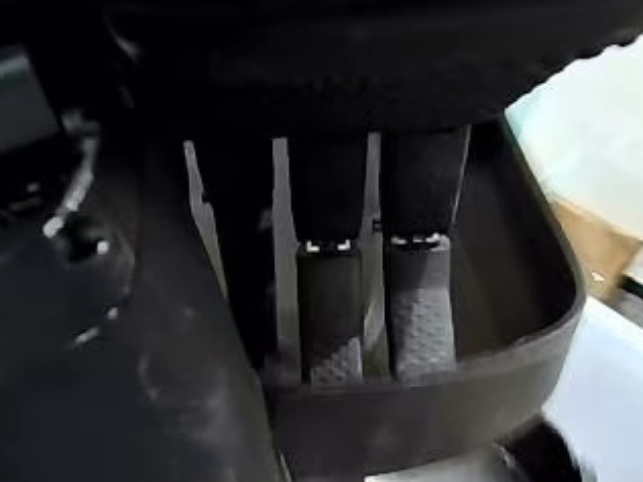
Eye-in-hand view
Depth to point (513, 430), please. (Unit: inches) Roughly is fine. 4 inches
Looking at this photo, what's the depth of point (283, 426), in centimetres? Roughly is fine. 9 centimetres
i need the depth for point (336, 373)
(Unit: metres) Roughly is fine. 0.10 metres
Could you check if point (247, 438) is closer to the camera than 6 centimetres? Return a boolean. false
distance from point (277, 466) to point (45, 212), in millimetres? 51 millimetres
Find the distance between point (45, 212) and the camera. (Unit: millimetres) 55 millimetres
